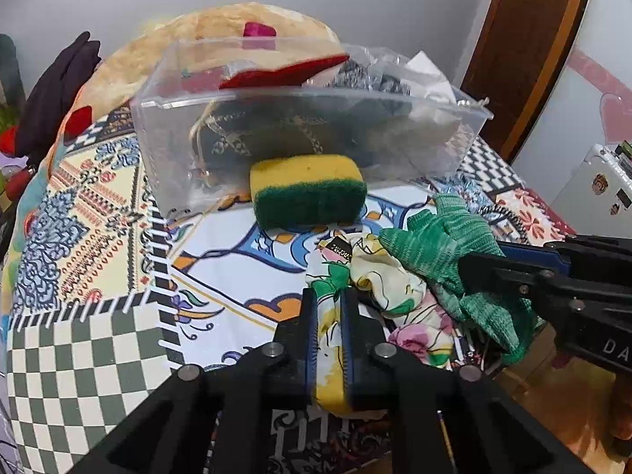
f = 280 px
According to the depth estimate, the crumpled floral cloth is thirteen centimetres from the camera.
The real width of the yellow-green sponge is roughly four centimetres.
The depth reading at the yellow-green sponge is fourteen centimetres.
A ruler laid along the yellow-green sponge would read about six centimetres.
